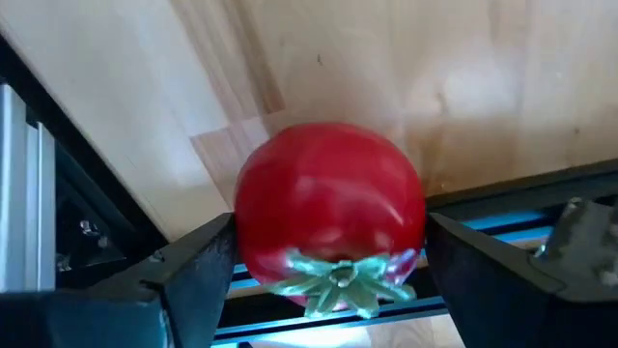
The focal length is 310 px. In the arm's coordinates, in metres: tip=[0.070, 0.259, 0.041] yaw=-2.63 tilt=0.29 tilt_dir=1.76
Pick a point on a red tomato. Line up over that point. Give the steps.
Red tomato: at (331, 202)
Where the gripper would land: (338, 227)
Offset right in the picture ≈ -0.003 m
Offset up in the picture ≈ 0.021 m
Picture right, in the arm's axes = (cos(yaw), sin(yaw)) = (cos(-2.63), sin(-2.63)) = (-0.872, -0.490)
Picture up, in the arm's axes = (-sin(yaw), cos(yaw)) = (0.490, -0.872)
Move = offset right · picture right + offset up · picture up = -0.003 · (-0.872, -0.490) + 0.021 · (0.490, -0.872) = (0.013, -0.017) m
New position = tip + move = (0.070, 0.259) + (0.013, -0.017) = (0.083, 0.242) m
Distance to move = √(0.013² + (-0.017)²) = 0.021 m
Lined up to begin with (within 0.02 m)? 0.021 ≥ 0.02, so no
